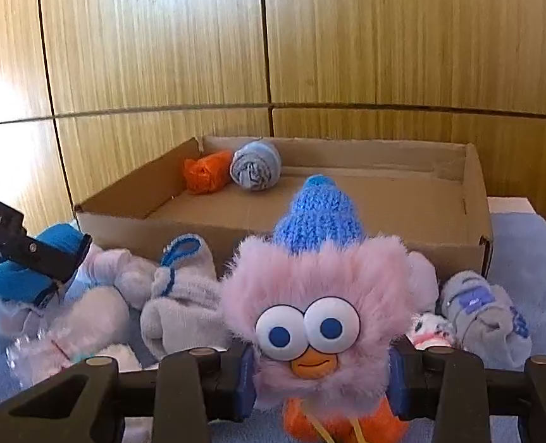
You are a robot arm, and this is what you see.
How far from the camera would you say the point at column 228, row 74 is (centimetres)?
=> Roughly 48.0cm from the viewpoint.
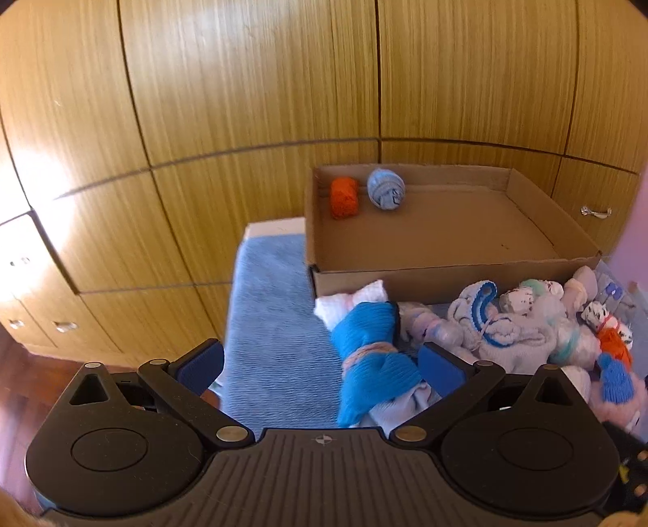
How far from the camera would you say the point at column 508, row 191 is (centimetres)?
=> Roughly 39.2cm from the viewpoint.
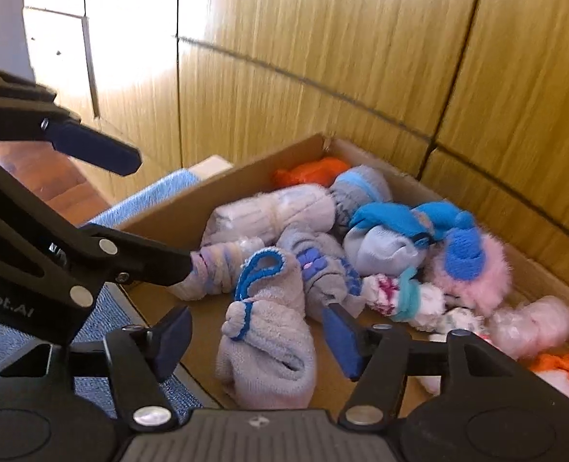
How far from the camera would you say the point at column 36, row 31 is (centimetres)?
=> Roughly 71.0cm from the viewpoint.
